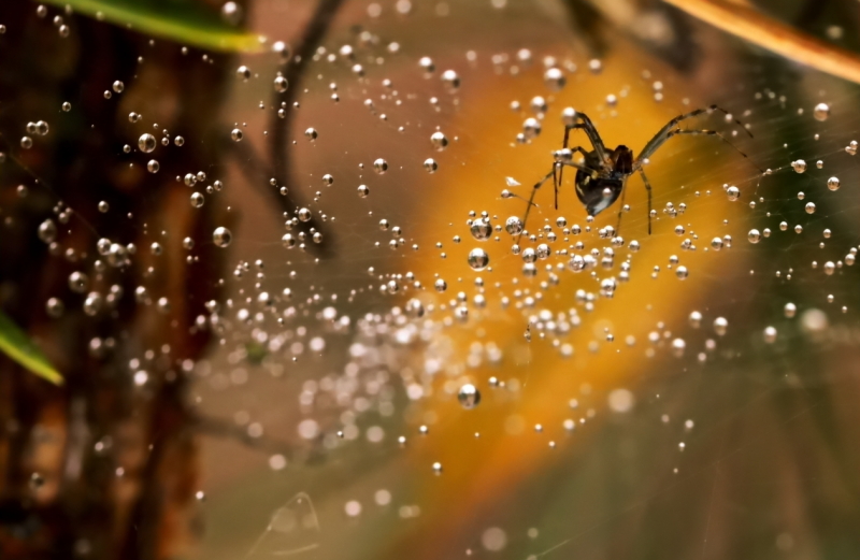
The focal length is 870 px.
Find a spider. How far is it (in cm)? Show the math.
Location: (611, 161)
Opposite edges: (531, 191), (737, 120)
Size in the image = sqrt((737 - 531)**2 + (191 - 120)**2) = 218 px
Physical size ~ 1.3 cm
Distance from the camera = focal length * physical size / size in the image = 870 * 1.3 / 218 = 5.2 cm
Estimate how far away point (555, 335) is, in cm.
6.5
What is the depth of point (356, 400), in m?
0.070
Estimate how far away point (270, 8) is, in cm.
5.8
